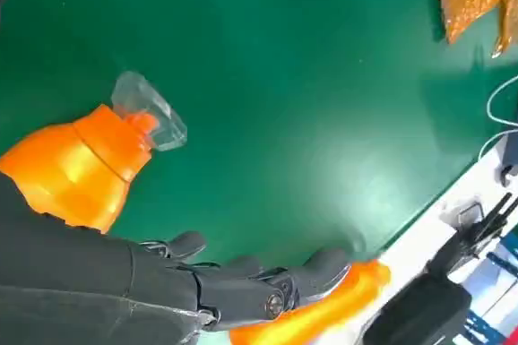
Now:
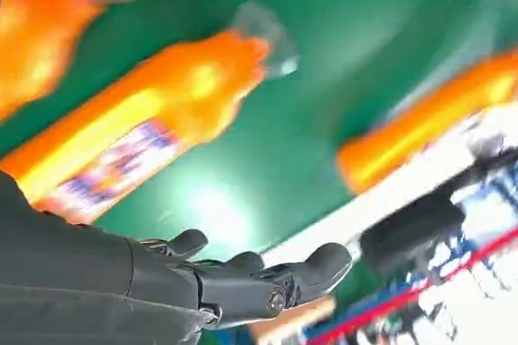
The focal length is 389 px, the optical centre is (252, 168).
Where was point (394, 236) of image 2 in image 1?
[399, 337]
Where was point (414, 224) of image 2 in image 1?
[417, 319]
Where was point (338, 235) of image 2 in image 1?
out of view
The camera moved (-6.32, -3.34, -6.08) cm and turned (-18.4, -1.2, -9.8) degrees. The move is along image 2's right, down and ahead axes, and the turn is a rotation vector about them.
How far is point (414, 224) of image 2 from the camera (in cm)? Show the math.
Same point in image 1: (417, 319)
Lens distortion: small
Corrected for the turn = (417, 319) rotated by (18.4, 1.2, 9.8) degrees = (398, 212)
Parallax in x = 398 - 414 = -16 px
Pixels from centre = 398 - 252 = 146 px
Depth = (focal length · move right - pixels from centre · move ahead) / parallax = (389 · (-6.32) - 146 · (-6.08)) / (-16) = (-2458.48 - (-887.68)) / (-16) = -1570.8 / (-16) = 98.2 cm
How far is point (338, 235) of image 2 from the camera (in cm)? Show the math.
Same point in image 1: out of view, so can't triangulate
Depth ≈ 95.3 cm
